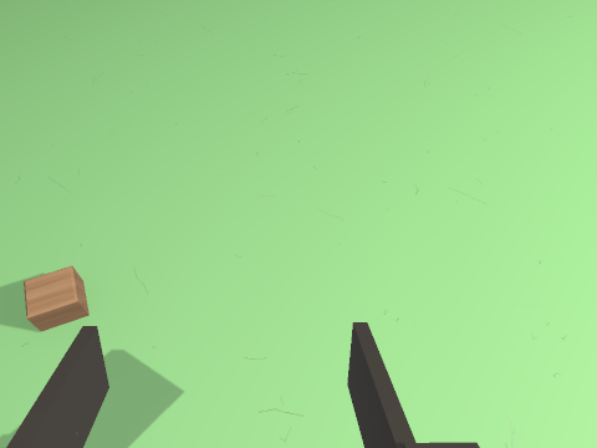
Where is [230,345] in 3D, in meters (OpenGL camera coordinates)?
(-0.030, -0.054, -0.188)

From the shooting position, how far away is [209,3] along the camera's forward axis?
1.227 feet

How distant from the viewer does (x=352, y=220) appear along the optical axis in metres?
0.23

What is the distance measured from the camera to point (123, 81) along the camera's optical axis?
306mm

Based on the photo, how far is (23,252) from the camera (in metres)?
0.21

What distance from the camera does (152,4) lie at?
372 mm

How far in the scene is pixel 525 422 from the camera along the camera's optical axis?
0.572 feet

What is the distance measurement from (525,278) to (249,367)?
136 millimetres

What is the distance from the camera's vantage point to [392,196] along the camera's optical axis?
0.805ft

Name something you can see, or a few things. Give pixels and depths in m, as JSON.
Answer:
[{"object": "block", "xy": [55, 299], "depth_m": 0.181}]

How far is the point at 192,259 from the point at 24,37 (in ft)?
0.86

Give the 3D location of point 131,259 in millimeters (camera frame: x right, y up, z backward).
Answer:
(-85, -18, -214)

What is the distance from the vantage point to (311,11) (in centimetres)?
36.6
